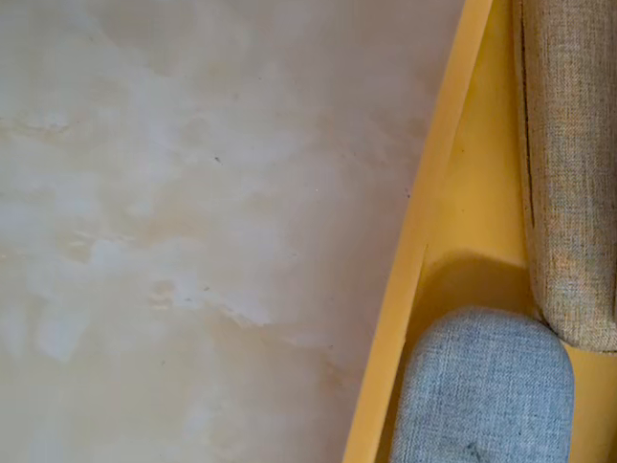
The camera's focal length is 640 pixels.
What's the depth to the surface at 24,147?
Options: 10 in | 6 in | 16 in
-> 10 in
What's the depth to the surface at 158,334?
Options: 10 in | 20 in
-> 10 in
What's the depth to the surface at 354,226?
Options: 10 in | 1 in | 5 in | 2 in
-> 10 in
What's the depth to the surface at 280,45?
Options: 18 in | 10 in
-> 10 in
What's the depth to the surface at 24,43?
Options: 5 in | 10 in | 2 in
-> 10 in
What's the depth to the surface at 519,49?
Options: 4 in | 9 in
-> 9 in
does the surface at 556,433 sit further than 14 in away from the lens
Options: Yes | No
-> No
